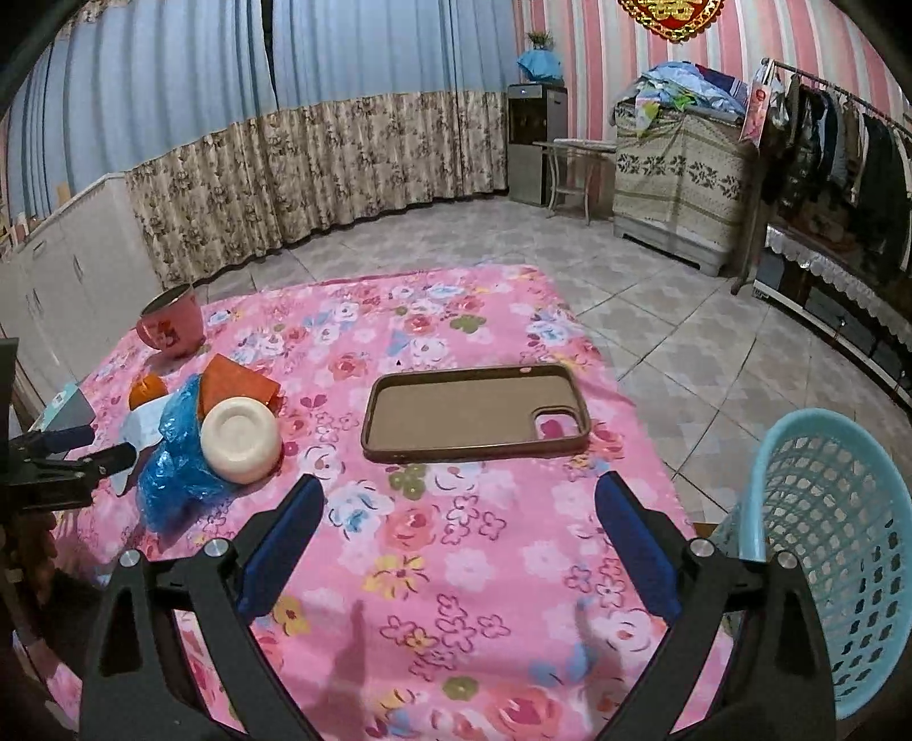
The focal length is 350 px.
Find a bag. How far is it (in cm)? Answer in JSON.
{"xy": [176, 450], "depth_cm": 17.5}
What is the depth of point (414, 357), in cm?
28.8
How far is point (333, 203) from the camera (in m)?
2.079
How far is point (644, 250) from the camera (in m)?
1.715
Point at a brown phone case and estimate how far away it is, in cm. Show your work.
Position in the image: (476, 412)
Edges: (363, 420), (587, 408)
Apparent size = sqrt((587 - 363)^2 + (420 - 408)^2) = 224 px
Real size ≈ 15.2 cm
Distance from the camera = focal length * real size / apparent size = 350 * 15.2 / 224 = 23.8 cm
